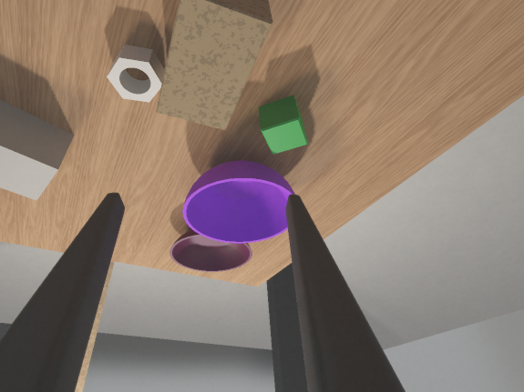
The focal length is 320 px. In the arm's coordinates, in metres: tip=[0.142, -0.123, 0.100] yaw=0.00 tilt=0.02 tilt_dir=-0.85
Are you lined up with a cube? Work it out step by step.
Cube: pixel (282, 125)
Going straight down, the gripper lands at: (212, 78)
Gap right in the picture ≈ 0.049 m
Gap up in the picture ≈ -0.056 m
Picture right, in the arm's axes = (cos(yaw), sin(yaw)) = (cos(0.00), sin(0.00)) = (1.000, 0.000)
Picture up, in the arm's axes = (-sin(yaw), cos(yaw)) = (0.000, 1.000)
Move = gap right × picture right + gap up × picture up = 0.049 × (1.000, 0.000) + (-0.056) × (0.000, 1.000) = (0.049, -0.056) m
New position = tip + move = (0.142, -0.123) + (0.049, -0.056) = (0.191, -0.179) m
Distance to move = √(0.049² + (-0.056)²) = 0.074 m
Lined up (within 0.02 m)? 0.074 ≥ 0.02, so no
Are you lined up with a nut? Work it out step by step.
Nut: pixel (131, 84)
Going straight down, the gripper lands at: (212, 78)
Gap right in the picture ≈ -0.061 m
Gap up in the picture ≈ -0.036 m
Picture right, in the arm's axes = (cos(yaw), sin(yaw)) = (cos(0.00), sin(0.00)) = (1.000, 0.000)
Picture up, in the arm's axes = (-sin(yaw), cos(yaw)) = (0.000, 1.000)
Move = gap right × picture right + gap up × picture up = -0.061 × (1.000, 0.000) + (-0.036) × (0.000, 1.000) = (-0.061, -0.036) m
New position = tip + move = (0.142, -0.123) + (-0.061, -0.036) = (0.081, -0.159) m
Distance to move = √((-0.061)² + (-0.036)²) = 0.071 m
Lined up (within 0.02 m)? 0.071 ≥ 0.02, so no
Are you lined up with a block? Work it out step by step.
Block: pixel (0, 141)
Going straight down, the gripper lands at: (212, 78)
Gap right in the picture ≈ -0.156 m
Gap up in the picture ≈ -0.066 m
Picture right, in the arm's axes = (cos(yaw), sin(yaw)) = (cos(0.00), sin(0.00)) = (1.000, 0.000)
Picture up, in the arm's axes = (-sin(yaw), cos(yaw)) = (0.000, 1.000)
Move = gap right × picture right + gap up × picture up = -0.156 × (1.000, 0.000) + (-0.066) × (0.000, 1.000) = (-0.156, -0.066) m
New position = tip + move = (0.142, -0.123) + (-0.156, -0.066) = (-0.014, -0.189) m
Distance to move = √((-0.156)² + (-0.066)²) = 0.169 m
Lined up (within 0.02 m)? 0.169 ≥ 0.02, so no
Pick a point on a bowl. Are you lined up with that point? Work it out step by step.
Bowl: pixel (238, 203)
Going straight down, the gripper lands at: (212, 78)
Gap right in the picture ≈ 0.019 m
Gap up in the picture ≈ -0.184 m
Picture right, in the arm's axes = (cos(yaw), sin(yaw)) = (cos(0.00), sin(0.00)) = (1.000, 0.000)
Picture up, in the arm's axes = (-sin(yaw), cos(yaw)) = (0.000, 1.000)
Move = gap right × picture right + gap up × picture up = 0.019 × (1.000, 0.000) + (-0.184) × (0.000, 1.000) = (0.019, -0.184) m
New position = tip + move = (0.142, -0.123) + (0.019, -0.184) = (0.161, -0.307) m
Distance to move = √(0.019² + (-0.184)²) = 0.185 m
Lined up (within 0.02 m)? 0.185 ≥ 0.02, so no
